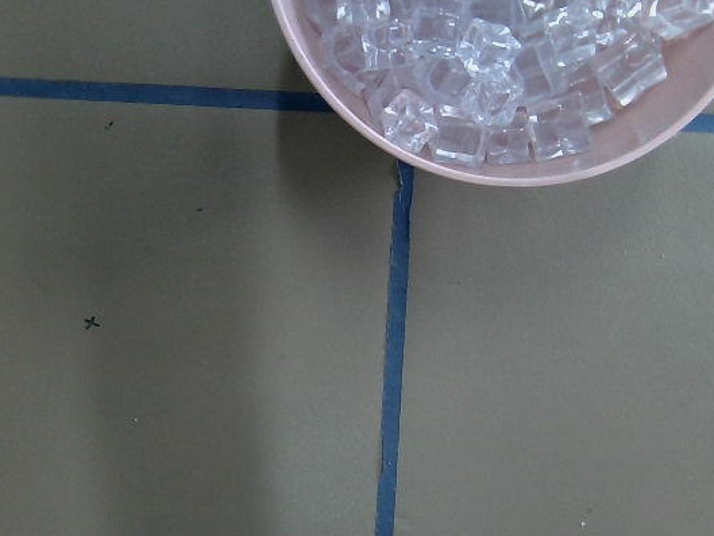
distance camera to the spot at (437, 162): 0.272 m
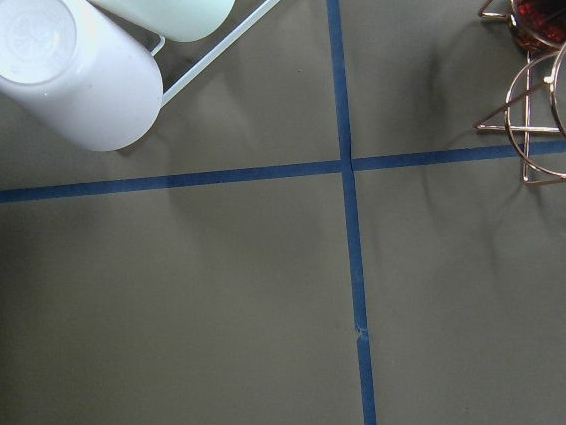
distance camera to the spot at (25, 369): 0.379 m
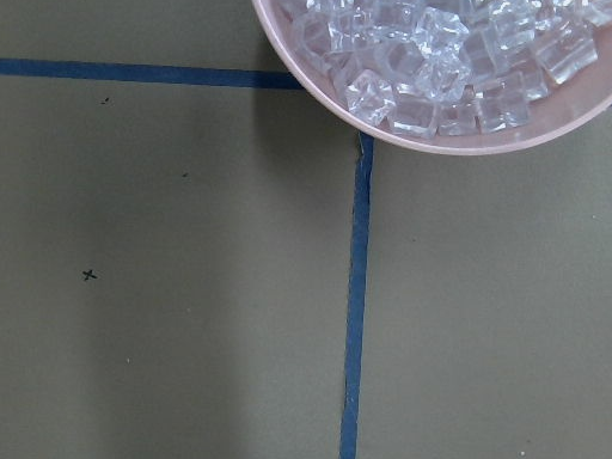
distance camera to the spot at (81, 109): 0.337 m
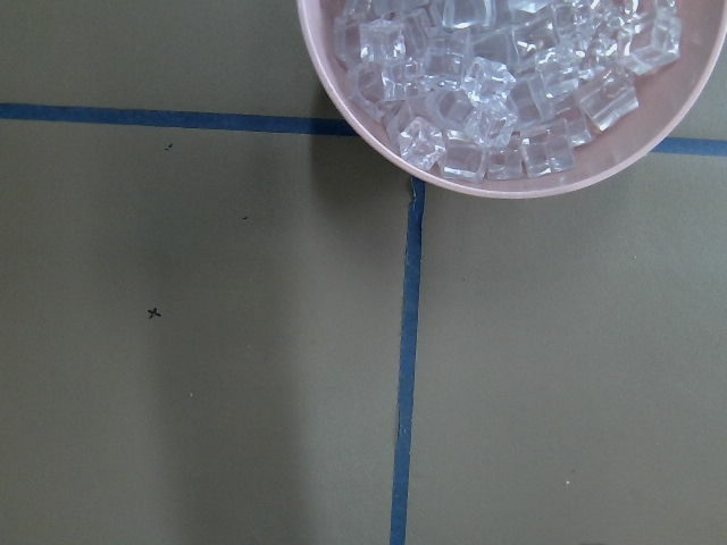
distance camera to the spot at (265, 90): 0.333 m
